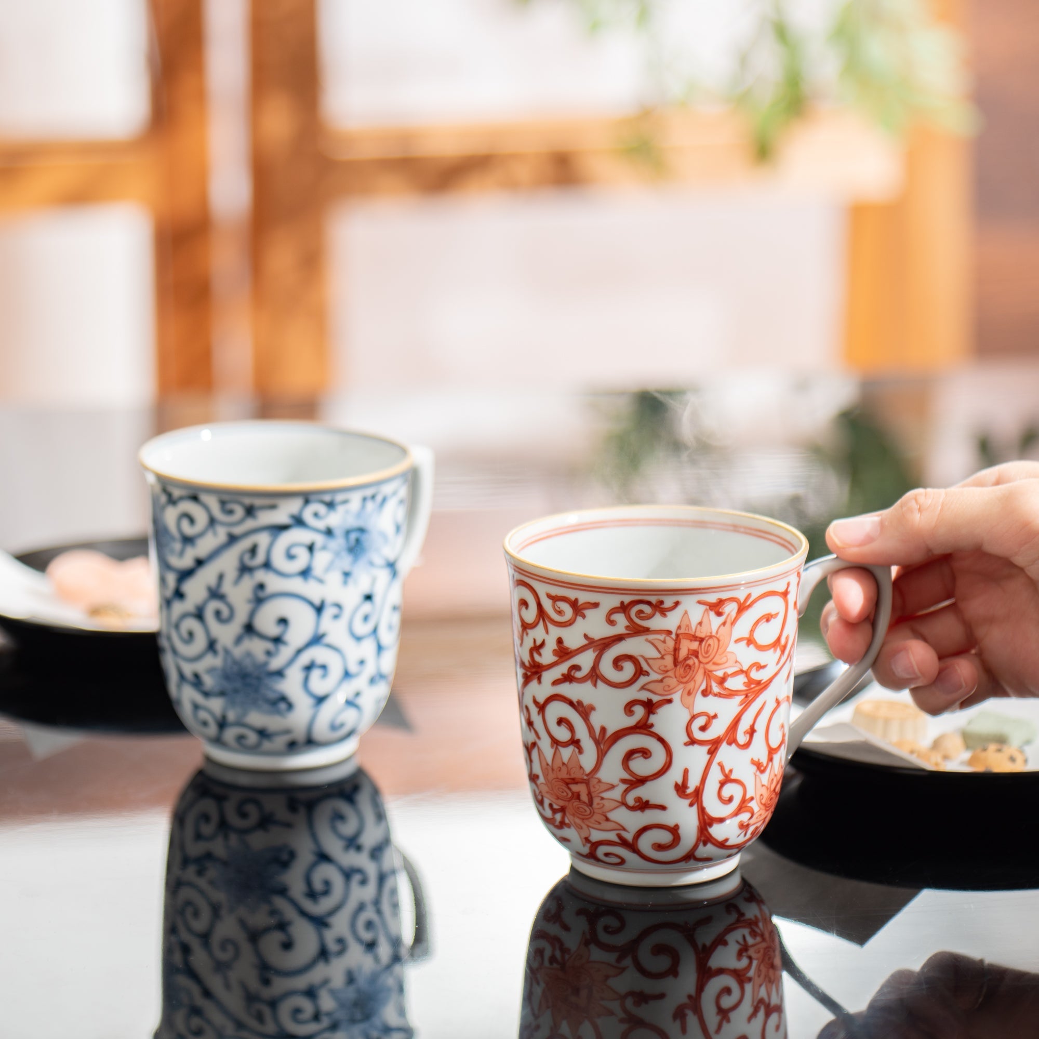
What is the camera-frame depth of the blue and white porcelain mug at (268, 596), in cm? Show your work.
Edge pixels: (286, 422), (286, 771)
Real size across the view ~ 10.8 cm
Size in pixels = 771 - 422 = 349 px
Focal length ~ 3030 px
Depth = focal length * real size / size in pixels = 3030 * 10.8 / 349 = 93.8 cm
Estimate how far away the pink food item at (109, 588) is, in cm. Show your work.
Edge pixels: (47, 576), (157, 590)
Real size across the view ~ 3.9 cm
Size in pixels = sqrt((157 - 47)**2 + (590 - 576)**2) = 111 px
Depth = focal length * real size / size in pixels = 3030 * 3.9 / 111 = 106.5 cm
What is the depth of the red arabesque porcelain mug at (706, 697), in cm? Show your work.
Edge pixels: (511, 622), (888, 622)
Real size across the view ~ 10.7 cm
Size in pixels = 888 - 511 = 377 px
Depth = focal length * real size / size in pixels = 3030 * 10.7 / 377 = 86.0 cm
